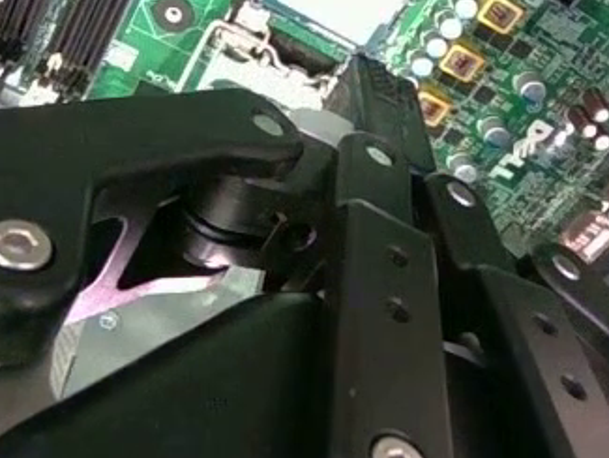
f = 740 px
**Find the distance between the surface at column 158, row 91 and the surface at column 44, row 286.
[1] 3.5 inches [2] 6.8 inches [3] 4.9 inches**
[2] 6.8 inches

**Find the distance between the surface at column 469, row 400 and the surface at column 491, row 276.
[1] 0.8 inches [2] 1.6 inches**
[1] 0.8 inches

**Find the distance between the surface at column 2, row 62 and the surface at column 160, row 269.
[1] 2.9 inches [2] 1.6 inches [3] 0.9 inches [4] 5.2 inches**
[4] 5.2 inches

